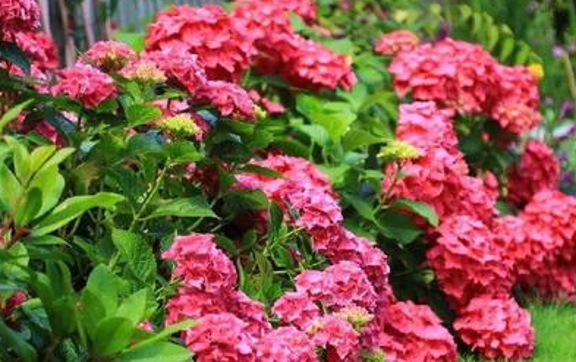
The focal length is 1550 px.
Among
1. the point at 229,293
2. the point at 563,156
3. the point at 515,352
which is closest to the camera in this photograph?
the point at 229,293

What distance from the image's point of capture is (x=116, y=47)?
4132mm

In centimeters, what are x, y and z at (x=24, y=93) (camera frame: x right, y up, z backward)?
(-67, 22, -397)

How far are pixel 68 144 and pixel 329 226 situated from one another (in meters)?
0.73

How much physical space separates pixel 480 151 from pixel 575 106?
3.12m

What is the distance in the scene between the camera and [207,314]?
3.59 m

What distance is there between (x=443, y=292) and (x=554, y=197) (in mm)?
891

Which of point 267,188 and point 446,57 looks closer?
point 267,188

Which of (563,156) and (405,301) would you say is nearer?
(405,301)

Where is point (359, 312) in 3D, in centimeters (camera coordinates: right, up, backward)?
(18, -33, -392)

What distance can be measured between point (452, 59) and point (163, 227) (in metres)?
2.15

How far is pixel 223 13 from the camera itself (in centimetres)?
490

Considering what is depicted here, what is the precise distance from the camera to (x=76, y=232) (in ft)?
13.5

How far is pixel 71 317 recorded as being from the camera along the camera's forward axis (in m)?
3.09

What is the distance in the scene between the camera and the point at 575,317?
18.5 ft

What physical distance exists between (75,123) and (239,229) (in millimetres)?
590

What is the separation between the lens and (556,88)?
917 centimetres

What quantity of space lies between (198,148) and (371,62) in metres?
2.02

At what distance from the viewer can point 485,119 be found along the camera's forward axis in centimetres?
598

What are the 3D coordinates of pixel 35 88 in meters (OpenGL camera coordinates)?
(-0.67, 0.24, -4.13)

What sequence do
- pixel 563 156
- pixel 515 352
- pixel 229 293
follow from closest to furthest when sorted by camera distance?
1. pixel 229 293
2. pixel 515 352
3. pixel 563 156

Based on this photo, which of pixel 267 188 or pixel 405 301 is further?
pixel 405 301

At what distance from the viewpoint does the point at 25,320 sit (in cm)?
331
